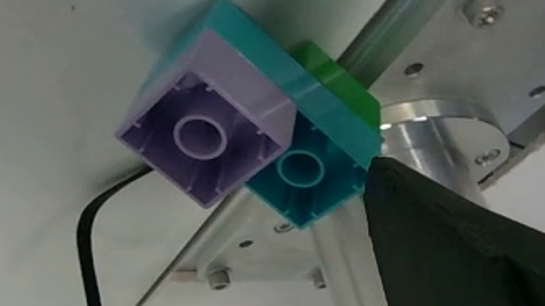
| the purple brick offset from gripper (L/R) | right 1 centimetre |
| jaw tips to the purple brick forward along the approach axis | 1 centimetre |
